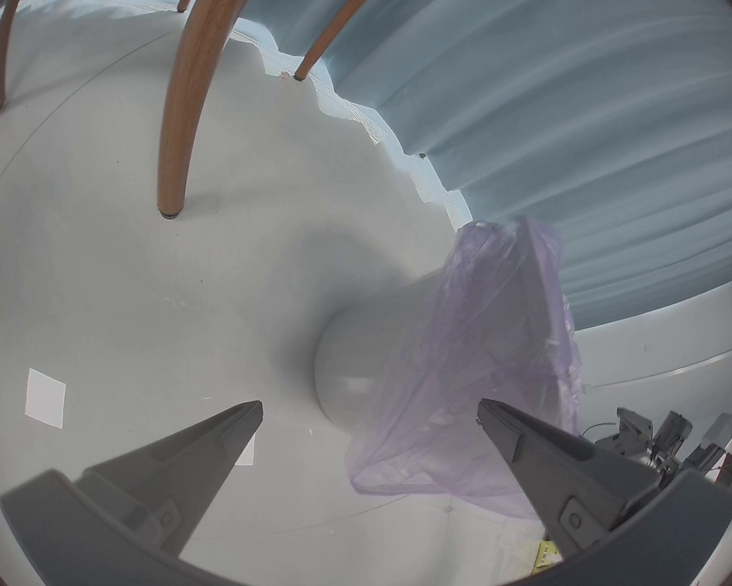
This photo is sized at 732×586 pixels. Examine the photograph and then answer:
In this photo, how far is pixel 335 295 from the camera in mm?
315

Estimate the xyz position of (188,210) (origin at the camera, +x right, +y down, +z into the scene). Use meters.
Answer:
(-0.193, -0.090, 0.205)

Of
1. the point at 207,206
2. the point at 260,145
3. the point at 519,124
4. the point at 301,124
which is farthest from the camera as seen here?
the point at 519,124

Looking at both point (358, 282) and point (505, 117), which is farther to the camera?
point (505, 117)

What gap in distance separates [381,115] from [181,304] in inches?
23.75

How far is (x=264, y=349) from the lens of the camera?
23.2 centimetres

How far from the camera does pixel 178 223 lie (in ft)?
0.640

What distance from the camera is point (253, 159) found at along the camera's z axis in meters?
0.270

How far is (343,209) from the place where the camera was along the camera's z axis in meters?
0.365

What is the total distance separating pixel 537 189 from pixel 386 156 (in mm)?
475

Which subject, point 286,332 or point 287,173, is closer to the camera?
point 286,332

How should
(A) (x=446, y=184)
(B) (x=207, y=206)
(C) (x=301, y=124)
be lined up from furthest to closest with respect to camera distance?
(A) (x=446, y=184)
(C) (x=301, y=124)
(B) (x=207, y=206)

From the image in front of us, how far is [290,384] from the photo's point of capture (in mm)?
241

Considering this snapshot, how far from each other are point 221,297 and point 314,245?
5.59 inches

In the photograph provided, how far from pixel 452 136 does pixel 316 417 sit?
693 millimetres

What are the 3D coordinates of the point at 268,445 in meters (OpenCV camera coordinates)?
(-0.101, 0.159, 0.202)

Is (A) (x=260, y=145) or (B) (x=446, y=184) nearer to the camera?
(A) (x=260, y=145)

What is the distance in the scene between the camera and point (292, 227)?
0.961ft

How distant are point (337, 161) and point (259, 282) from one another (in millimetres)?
274

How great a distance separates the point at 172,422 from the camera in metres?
0.151

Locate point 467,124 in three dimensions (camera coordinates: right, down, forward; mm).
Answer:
(258, -427, 478)

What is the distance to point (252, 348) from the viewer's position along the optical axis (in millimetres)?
224

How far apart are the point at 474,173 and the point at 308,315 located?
58.2 centimetres
